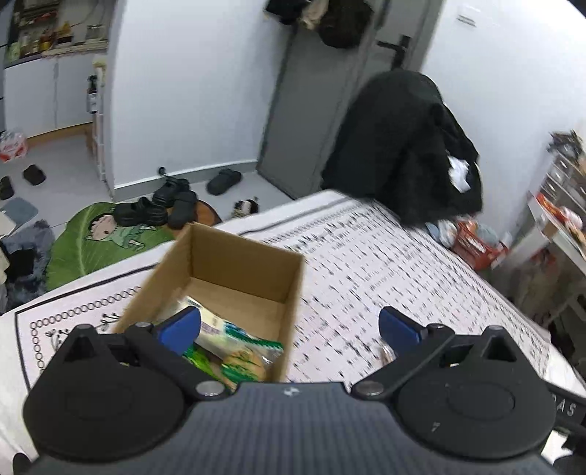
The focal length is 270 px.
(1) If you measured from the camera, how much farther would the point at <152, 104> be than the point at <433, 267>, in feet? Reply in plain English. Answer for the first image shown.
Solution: Around 1.5 feet deeper.
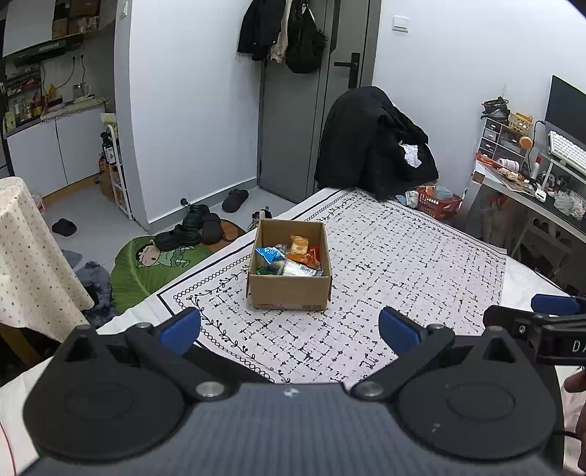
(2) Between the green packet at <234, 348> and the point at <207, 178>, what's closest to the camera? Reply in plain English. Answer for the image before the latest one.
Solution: The green packet at <234, 348>, I think.
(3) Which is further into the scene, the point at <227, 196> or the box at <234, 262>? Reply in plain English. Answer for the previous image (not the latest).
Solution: I'd go with the point at <227, 196>.
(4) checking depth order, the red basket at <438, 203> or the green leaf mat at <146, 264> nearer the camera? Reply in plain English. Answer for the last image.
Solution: It's the red basket.
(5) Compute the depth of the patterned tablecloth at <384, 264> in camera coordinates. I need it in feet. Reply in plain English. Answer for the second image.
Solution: 2.1 feet or so.
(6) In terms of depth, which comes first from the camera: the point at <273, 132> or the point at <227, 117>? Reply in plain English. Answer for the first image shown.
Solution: The point at <227, 117> is closer to the camera.
